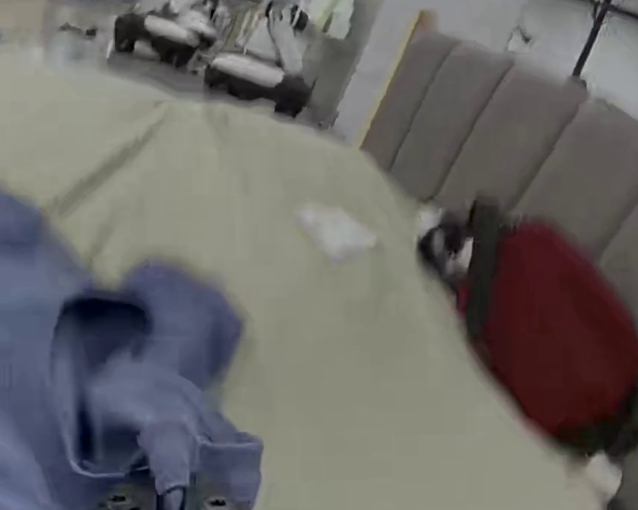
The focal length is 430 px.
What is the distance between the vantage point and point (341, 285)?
432 millimetres

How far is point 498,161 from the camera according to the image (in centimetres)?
65.6

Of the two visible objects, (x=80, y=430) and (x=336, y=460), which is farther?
(x=336, y=460)

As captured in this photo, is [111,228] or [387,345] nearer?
[111,228]

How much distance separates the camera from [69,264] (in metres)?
0.26

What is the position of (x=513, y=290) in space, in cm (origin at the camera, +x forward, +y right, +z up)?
(45.6, 21.9, -3.4)

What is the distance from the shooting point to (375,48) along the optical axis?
9.091 ft

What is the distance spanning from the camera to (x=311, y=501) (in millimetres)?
218

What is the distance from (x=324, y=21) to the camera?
10.117ft

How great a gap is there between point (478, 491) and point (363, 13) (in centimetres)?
326.1

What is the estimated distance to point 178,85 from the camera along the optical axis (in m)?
2.79

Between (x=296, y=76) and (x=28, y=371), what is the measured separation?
286.8 centimetres

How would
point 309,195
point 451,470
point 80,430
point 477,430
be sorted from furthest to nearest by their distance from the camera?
point 309,195 > point 477,430 > point 451,470 > point 80,430

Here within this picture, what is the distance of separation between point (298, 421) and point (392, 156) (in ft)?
2.40

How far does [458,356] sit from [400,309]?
3.15 inches

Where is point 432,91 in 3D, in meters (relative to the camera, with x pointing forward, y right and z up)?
(0.817, 0.242, 0.319)

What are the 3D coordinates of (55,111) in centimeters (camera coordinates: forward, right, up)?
(47.8, -34.0, 20.5)

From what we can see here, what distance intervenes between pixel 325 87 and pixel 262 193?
2963 millimetres

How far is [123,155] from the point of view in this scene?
45.3cm

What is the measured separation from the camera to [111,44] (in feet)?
10.26

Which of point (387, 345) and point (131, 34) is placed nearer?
point (387, 345)

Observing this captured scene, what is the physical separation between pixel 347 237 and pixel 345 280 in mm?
102

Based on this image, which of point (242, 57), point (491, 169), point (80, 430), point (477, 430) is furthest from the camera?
point (242, 57)
